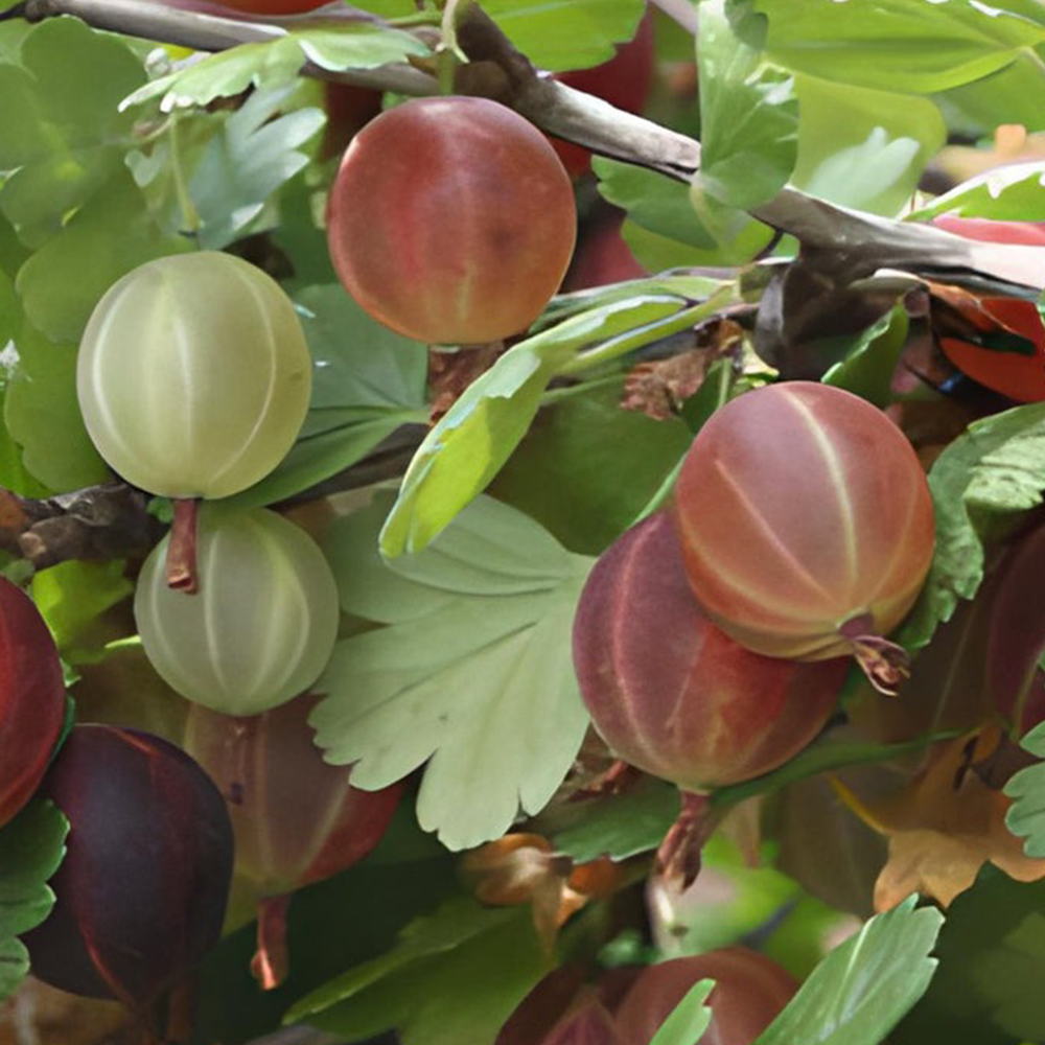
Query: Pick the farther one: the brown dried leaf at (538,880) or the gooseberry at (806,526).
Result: That's the brown dried leaf.
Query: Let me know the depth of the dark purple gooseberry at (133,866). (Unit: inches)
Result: 7.4 in from the camera.
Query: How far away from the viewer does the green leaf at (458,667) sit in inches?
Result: 7.6 in from the camera.
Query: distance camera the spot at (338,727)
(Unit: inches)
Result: Estimated at 7.6 in.
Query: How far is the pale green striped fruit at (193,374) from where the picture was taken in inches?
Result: Approximately 7.1 in.
